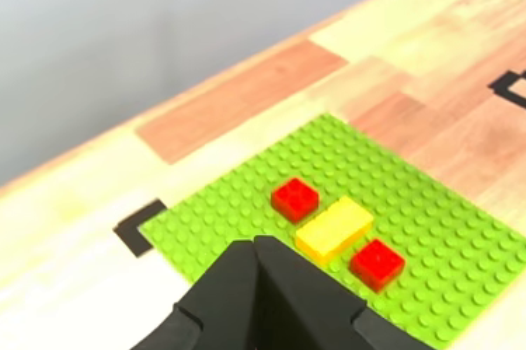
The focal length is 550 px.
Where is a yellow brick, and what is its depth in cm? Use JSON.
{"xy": [342, 223], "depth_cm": 48.4}
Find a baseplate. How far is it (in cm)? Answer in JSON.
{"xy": [464, 255], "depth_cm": 47.1}
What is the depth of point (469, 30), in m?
0.74
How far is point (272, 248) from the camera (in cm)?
9.8
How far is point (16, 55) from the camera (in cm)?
108.4
